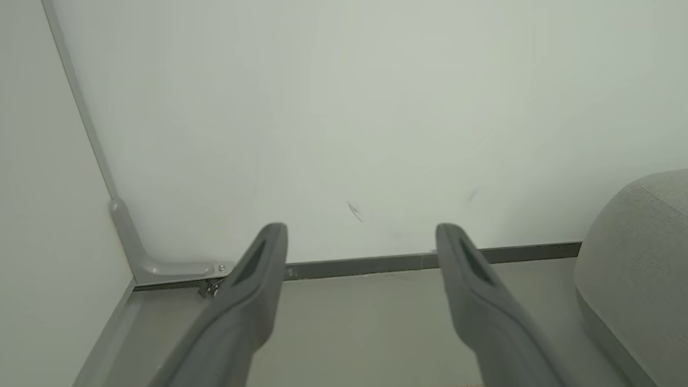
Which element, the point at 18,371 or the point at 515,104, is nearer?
the point at 18,371

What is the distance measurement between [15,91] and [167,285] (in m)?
0.500

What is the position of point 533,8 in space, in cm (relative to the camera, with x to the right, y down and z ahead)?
(35.7, -34.9, 68.7)

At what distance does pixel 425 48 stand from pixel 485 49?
4.70 inches

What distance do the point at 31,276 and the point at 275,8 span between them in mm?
583

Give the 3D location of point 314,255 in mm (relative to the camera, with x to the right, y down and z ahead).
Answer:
(-72, 154, 925)

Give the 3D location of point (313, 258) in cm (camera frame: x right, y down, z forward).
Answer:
(-7.5, 16.2, 92.9)

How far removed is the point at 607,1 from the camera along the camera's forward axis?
67.8 cm

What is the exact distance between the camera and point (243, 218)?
87.0 centimetres

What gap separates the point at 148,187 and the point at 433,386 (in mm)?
705

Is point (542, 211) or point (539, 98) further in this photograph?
point (542, 211)

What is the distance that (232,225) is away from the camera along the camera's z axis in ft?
2.871

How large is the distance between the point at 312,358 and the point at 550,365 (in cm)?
73.7

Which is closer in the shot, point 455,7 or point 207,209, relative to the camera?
point 455,7

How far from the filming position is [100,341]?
70.4 centimetres

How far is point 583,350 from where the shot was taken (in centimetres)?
70.2

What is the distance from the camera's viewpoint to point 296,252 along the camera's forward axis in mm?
915

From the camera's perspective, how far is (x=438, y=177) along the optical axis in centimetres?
84.4

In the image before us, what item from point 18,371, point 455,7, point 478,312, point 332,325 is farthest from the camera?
point 332,325

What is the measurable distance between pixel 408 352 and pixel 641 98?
2.433 feet

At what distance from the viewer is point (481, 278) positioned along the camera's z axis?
8.2 centimetres

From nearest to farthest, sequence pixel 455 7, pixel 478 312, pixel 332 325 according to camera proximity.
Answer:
pixel 478 312 → pixel 455 7 → pixel 332 325

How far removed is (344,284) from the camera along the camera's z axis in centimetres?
91.7
